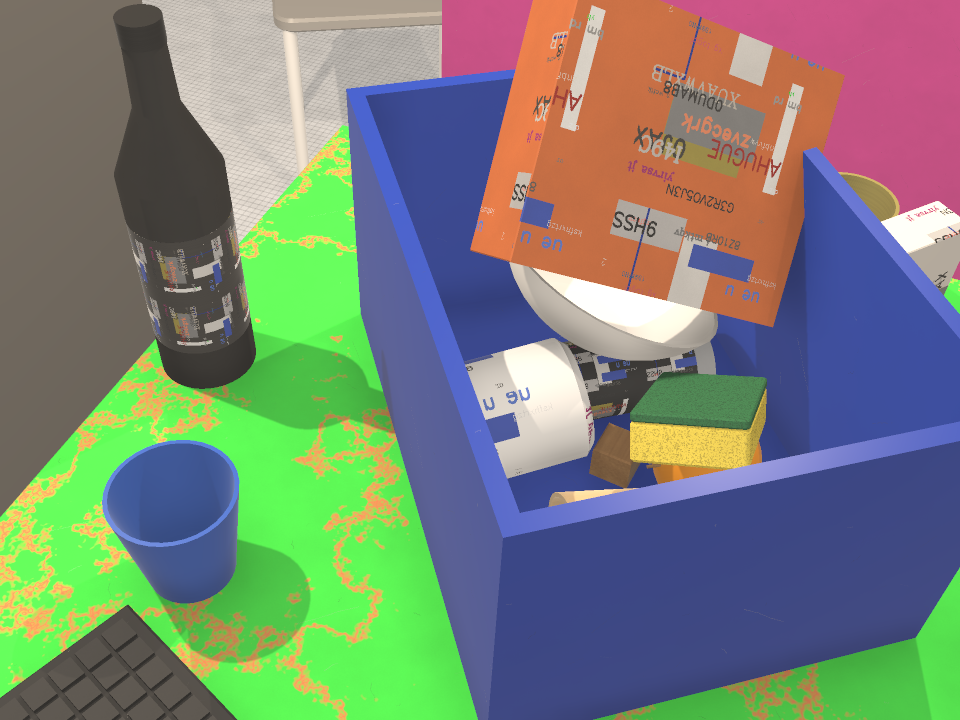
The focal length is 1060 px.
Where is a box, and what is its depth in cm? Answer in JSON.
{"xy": [655, 155], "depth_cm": 67.9}
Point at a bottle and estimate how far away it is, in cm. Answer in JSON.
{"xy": [179, 217], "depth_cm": 73.2}
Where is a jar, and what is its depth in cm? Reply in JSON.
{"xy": [534, 405], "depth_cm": 70.0}
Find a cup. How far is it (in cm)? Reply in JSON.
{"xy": [177, 509], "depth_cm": 73.6}
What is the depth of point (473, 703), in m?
0.671
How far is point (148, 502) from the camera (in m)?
0.718
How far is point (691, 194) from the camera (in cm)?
69.7
